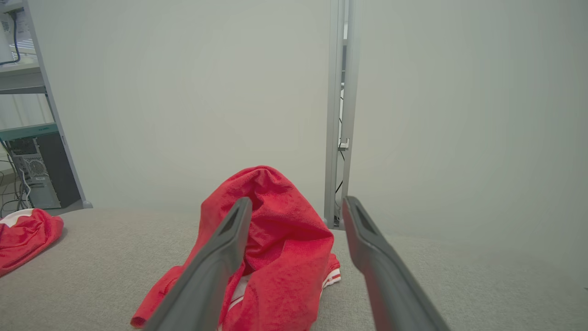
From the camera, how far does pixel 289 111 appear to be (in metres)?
0.651

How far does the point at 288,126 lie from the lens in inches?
26.13

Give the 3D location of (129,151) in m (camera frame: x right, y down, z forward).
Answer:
(-0.562, -0.114, 0.768)

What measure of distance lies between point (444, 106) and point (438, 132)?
0.065 metres

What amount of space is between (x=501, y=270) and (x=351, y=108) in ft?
1.559

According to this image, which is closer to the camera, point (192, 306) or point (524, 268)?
point (192, 306)

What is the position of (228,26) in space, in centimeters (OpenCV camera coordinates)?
(-17.6, -43.0, 60.7)

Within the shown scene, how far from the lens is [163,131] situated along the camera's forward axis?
2.384ft

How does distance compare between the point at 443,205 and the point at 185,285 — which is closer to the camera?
the point at 185,285

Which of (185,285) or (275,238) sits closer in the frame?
(185,285)

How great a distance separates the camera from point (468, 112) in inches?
21.92

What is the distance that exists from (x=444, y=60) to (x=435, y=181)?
0.310 metres

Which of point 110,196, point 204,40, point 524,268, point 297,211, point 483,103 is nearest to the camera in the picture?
point 297,211

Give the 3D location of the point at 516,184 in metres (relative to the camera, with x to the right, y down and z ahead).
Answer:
(0.596, 0.000, 0.577)

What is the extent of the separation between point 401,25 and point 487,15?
0.190 meters

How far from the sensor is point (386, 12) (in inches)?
21.05

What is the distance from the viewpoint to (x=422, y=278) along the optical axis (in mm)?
308

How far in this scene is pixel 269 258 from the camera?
0.230 m

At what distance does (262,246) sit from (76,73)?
0.931 m

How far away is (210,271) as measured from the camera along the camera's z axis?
0.071m

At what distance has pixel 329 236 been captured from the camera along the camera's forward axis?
0.225m

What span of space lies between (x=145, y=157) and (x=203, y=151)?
0.712ft

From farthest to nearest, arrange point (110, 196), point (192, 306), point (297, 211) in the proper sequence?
point (110, 196), point (297, 211), point (192, 306)
